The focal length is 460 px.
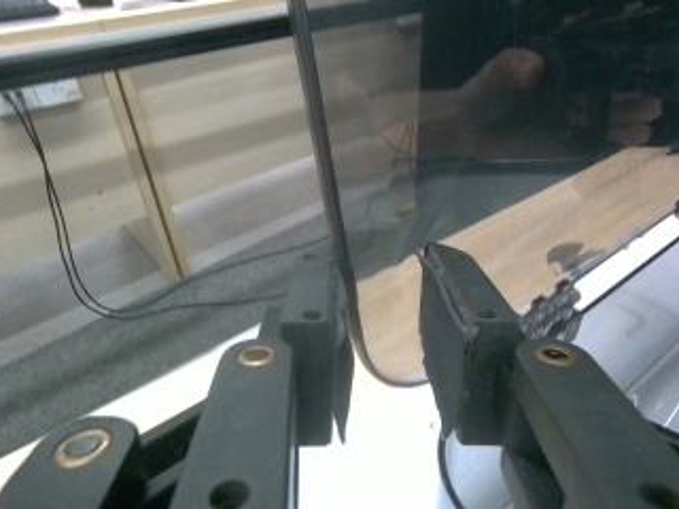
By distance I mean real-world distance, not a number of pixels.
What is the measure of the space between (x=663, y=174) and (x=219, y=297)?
127.8 centimetres

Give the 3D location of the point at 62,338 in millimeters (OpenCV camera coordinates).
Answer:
(-763, 231, 1255)

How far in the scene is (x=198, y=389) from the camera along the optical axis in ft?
0.874

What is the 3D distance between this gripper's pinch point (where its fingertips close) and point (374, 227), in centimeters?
1.4

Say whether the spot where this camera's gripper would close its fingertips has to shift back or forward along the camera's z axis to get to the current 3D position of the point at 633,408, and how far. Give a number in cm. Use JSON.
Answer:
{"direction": "back", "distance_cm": 5.2}

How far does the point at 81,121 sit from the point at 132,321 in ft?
1.803

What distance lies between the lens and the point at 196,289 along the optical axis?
1.394 metres

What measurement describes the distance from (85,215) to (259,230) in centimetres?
61.7

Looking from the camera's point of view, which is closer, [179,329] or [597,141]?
[597,141]

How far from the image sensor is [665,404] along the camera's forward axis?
0.716 ft

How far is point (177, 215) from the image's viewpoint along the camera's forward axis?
172.8 centimetres

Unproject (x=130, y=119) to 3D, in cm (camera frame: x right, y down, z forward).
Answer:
(-51.8, -33.4, 113.2)

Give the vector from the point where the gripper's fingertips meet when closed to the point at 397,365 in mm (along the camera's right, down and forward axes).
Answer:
(8, 25, 22)

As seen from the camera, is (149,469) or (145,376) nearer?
(149,469)

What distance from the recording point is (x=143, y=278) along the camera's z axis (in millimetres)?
1445

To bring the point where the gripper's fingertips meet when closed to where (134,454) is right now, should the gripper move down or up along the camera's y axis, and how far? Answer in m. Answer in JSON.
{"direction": "down", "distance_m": 0.019}

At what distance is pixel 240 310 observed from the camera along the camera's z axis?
1318 mm

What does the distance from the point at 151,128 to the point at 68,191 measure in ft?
0.839

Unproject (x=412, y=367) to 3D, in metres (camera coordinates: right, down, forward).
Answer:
(0.022, 0.034, 0.139)

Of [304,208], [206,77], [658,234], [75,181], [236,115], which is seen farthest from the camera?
[304,208]

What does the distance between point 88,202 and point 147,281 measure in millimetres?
361

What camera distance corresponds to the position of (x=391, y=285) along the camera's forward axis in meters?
0.125

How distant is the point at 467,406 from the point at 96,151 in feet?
4.010

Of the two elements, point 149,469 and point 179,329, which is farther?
point 179,329

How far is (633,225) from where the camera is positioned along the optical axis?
18.7cm

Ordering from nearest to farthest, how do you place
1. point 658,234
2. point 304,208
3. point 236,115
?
point 658,234 → point 236,115 → point 304,208

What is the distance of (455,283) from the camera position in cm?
9.3
